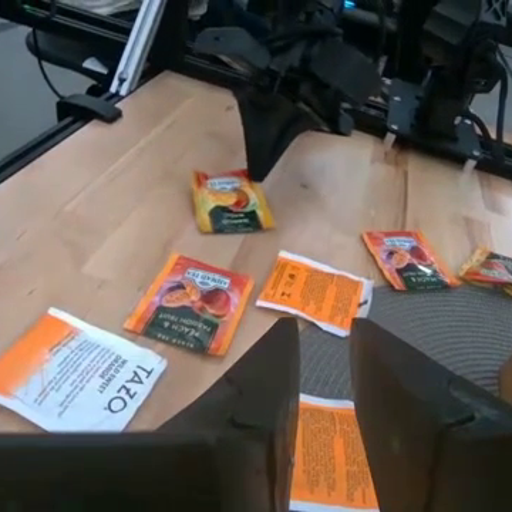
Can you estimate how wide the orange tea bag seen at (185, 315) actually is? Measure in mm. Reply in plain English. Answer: To grasp the orange tea bag seen at (185, 315), the gripper must open about 64 millimeters.
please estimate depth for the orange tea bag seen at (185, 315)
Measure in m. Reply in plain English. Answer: The orange tea bag seen at (185, 315) is at a depth of 0.301 meters.
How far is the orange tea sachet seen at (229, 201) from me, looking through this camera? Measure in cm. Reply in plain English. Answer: Seen from the camera, the orange tea sachet seen at (229, 201) lies at a depth of 40.0 centimeters.
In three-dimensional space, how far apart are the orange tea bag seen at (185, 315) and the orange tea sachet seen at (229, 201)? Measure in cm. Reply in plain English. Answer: The Euclidean distance from the orange tea bag seen at (185, 315) to the orange tea sachet seen at (229, 201) measures 13.3 centimeters.
